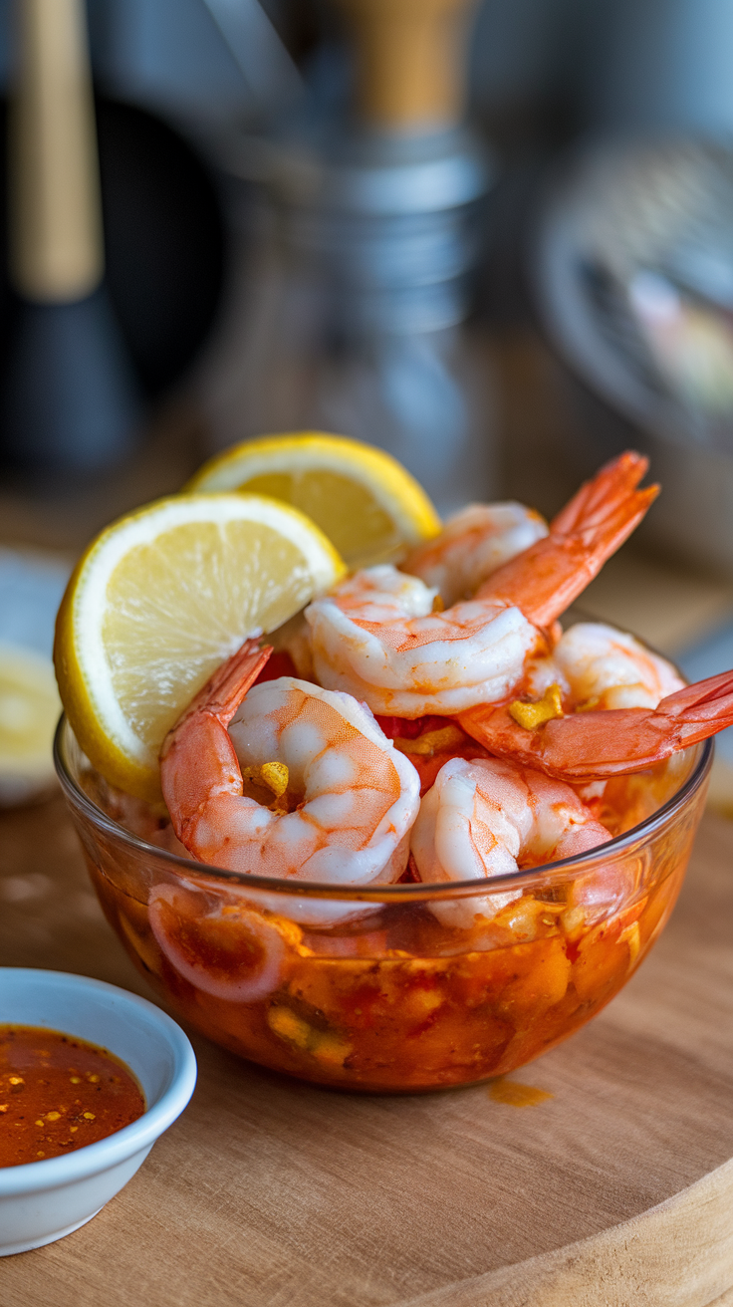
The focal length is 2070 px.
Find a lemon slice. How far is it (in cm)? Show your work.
Position in the image: (174, 615)
Edge pixels: (75, 732), (276, 505)
Size in pixels = sqrt((276 - 75)^2 + (732 - 505)^2) = 303 px
True size: about 6.4 cm
Depth = focal length * true size / size in pixels = 2070 * 6.4 / 303 = 43.7 cm
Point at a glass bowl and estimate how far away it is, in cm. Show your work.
Position in the image: (389, 938)
Edge pixels: (122, 938), (661, 928)
Size in pixels = sqrt((661 - 122)^2 + (938 - 928)^2) = 539 px
True size: about 10.1 cm
Depth = focal length * true size / size in pixels = 2070 * 10.1 / 539 = 38.8 cm
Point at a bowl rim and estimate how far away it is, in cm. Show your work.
Position in the image: (388, 891)
Edge pixels: (70, 801), (670, 817)
Size in pixels = sqrt((670 - 70)^2 + (817 - 801)^2) = 600 px
True size: about 11.0 cm
Depth = focal length * true size / size in pixels = 2070 * 11.0 / 600 = 38.0 cm
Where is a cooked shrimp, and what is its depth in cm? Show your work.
Position in the image: (476, 632)
Edge pixels: (332, 689), (653, 495)
Size in pixels = sqrt((653 - 332)^2 + (689 - 495)^2) = 375 px
True size: about 7.4 cm
Depth = focal length * true size / size in pixels = 2070 * 7.4 / 375 = 40.8 cm
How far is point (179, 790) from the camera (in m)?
0.390
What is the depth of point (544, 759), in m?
0.394
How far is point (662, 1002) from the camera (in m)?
0.454
